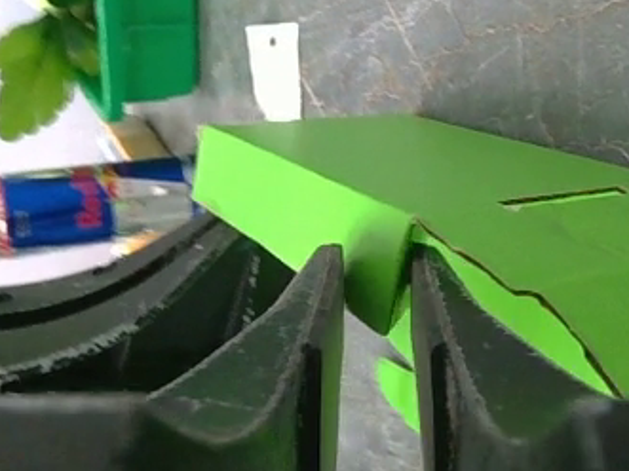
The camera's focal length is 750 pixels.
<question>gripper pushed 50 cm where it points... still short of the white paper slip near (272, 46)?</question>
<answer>No.</answer>
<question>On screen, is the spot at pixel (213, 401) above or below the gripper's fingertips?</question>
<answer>Below.</answer>
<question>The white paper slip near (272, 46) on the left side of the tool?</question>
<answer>Yes.</answer>
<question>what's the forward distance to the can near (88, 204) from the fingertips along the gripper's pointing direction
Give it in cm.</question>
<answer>19.4 cm.</answer>
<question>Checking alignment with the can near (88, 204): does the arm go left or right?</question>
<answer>Left.</answer>
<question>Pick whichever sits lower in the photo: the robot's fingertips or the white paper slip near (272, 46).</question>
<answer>The robot's fingertips.</answer>
